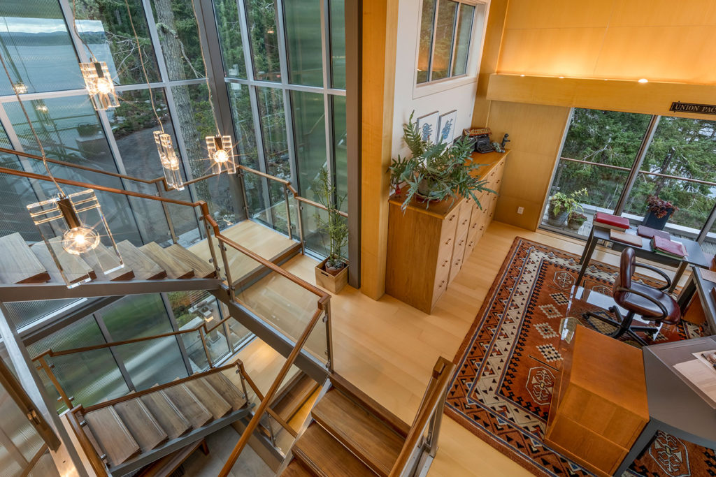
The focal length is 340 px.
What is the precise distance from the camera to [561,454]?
9.25ft

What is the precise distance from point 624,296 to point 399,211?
2509mm

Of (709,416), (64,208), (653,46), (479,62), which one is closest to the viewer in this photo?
(64,208)

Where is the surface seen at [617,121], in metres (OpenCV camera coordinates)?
(3.72, -1.69, 4.84)

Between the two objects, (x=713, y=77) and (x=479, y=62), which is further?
(x=479, y=62)

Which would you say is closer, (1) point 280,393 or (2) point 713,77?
(2) point 713,77

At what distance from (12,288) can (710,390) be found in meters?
5.22

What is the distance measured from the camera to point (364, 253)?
4121 mm

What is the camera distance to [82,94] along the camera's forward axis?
396 centimetres

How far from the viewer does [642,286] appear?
3.72 m

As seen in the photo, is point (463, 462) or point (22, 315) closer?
point (463, 462)

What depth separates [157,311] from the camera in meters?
5.07

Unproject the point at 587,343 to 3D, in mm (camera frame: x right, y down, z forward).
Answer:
(1955, 893, 2873)

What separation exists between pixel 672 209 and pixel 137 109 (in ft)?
24.6

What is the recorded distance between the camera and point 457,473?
8.82 ft

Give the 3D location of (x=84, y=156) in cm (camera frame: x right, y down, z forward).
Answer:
(-332, -99, 410)

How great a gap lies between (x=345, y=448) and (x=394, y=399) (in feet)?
1.96

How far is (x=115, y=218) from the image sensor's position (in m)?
4.30

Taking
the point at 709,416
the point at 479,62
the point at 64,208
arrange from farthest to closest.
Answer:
the point at 479,62, the point at 709,416, the point at 64,208

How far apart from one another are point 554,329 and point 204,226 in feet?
14.2

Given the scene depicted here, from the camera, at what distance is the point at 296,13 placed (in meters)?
4.09

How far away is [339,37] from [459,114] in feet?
7.27

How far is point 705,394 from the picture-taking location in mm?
2342
